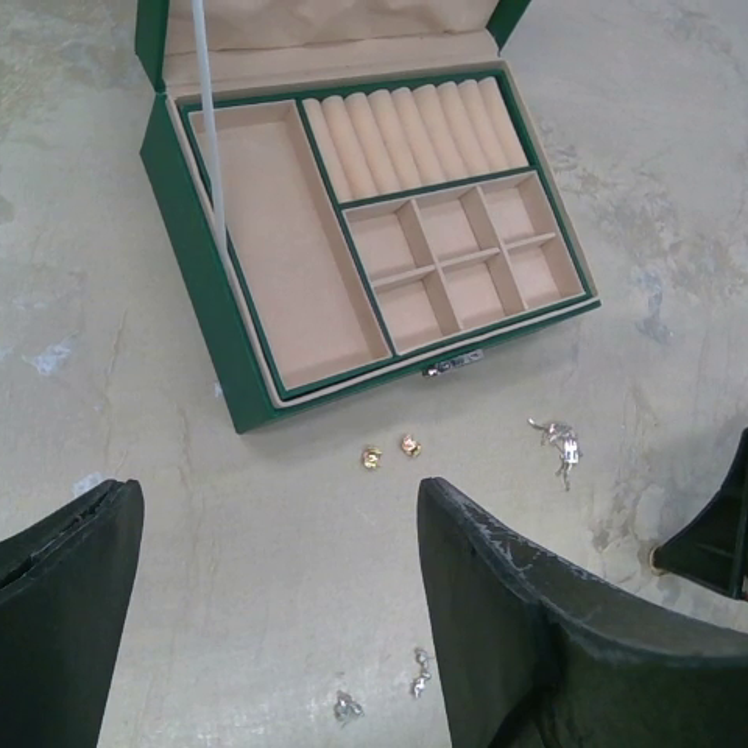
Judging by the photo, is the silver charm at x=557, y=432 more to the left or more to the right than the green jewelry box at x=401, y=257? Right.
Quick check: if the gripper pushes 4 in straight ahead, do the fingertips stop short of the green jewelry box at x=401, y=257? Yes.
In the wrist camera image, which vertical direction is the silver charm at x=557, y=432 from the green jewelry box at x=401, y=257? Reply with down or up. Down.
